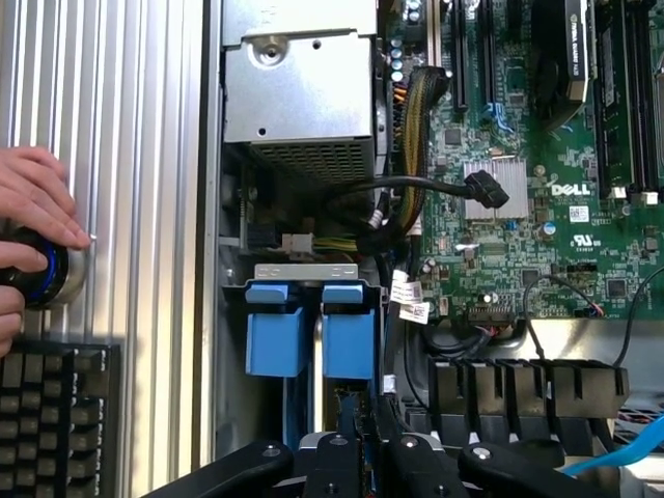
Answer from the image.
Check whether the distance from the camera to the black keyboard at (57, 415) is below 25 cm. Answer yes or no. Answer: no
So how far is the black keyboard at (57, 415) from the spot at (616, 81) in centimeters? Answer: 47.6
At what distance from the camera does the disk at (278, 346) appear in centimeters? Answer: 17.3
